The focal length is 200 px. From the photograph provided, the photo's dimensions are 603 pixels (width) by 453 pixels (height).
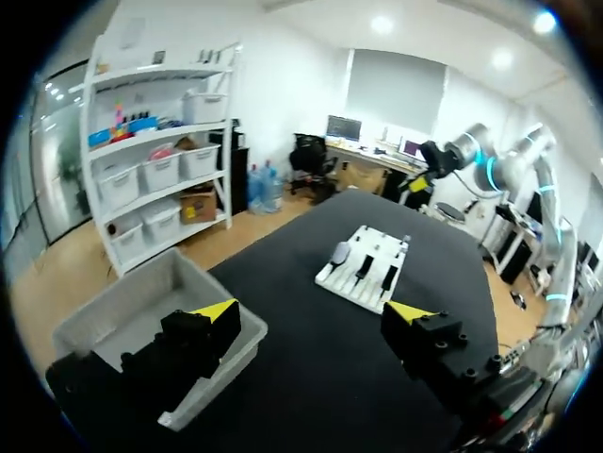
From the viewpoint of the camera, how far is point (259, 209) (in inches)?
84.43

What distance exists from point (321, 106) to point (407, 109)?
1.38m

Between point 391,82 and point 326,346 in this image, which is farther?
point 391,82

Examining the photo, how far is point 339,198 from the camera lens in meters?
0.81

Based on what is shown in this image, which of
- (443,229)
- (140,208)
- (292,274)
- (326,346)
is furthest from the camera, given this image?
(140,208)

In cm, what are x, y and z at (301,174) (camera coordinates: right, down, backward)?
(-14.6, -86.0, -295.9)

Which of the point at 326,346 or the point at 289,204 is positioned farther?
the point at 289,204

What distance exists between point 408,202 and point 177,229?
8.946ft

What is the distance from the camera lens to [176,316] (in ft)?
0.22

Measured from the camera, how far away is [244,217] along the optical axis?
206.8 centimetres

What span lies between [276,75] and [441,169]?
8.083 ft

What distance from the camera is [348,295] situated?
0.37 meters

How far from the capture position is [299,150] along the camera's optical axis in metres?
2.21

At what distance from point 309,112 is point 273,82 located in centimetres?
86.8

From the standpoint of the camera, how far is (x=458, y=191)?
228.7 centimetres

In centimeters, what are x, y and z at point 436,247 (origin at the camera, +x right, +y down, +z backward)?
(42.7, 5.9, -57.3)

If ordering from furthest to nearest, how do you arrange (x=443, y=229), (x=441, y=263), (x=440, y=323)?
(x=443, y=229), (x=441, y=263), (x=440, y=323)

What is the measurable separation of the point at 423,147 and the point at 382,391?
1.741ft

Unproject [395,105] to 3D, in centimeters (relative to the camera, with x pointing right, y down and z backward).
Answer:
(126.5, -186.7, -234.1)

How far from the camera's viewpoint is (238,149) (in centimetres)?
174.2

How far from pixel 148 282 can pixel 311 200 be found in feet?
8.09

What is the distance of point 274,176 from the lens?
2.09m

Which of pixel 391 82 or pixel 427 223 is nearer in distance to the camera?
pixel 427 223
